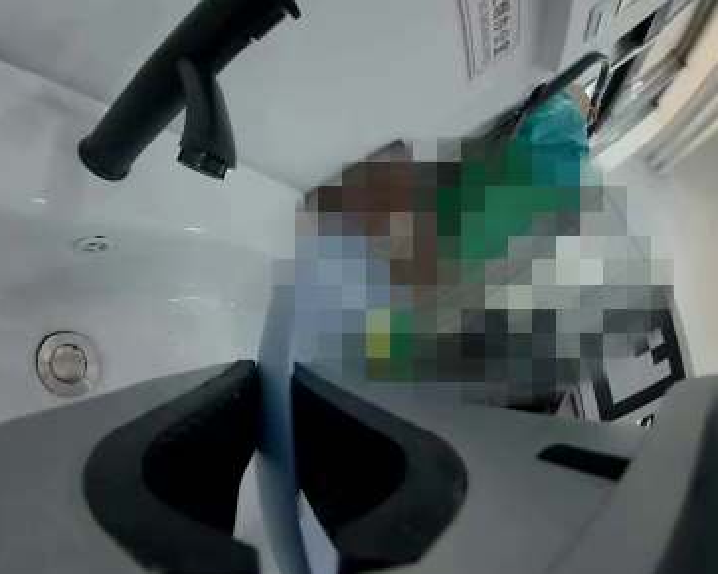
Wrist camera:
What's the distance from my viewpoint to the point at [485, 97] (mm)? 522 mm
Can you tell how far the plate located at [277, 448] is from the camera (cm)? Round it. 10 cm
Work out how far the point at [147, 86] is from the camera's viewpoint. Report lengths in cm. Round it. 12 cm
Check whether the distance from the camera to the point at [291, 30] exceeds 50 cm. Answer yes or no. no
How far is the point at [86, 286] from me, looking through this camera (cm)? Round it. 20 cm
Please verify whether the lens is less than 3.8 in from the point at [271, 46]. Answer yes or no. no
